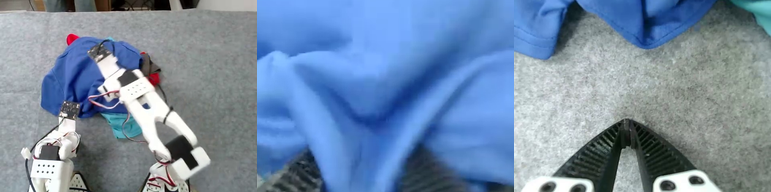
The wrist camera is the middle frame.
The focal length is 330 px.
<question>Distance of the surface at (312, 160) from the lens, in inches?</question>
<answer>4.4 in</answer>
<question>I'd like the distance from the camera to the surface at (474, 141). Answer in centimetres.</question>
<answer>12.7 cm</answer>
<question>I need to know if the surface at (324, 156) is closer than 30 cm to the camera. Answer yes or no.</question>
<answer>Yes</answer>
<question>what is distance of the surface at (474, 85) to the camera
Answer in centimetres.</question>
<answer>12.7 cm</answer>
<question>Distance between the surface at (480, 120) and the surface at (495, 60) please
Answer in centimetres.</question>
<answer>2.4 cm</answer>
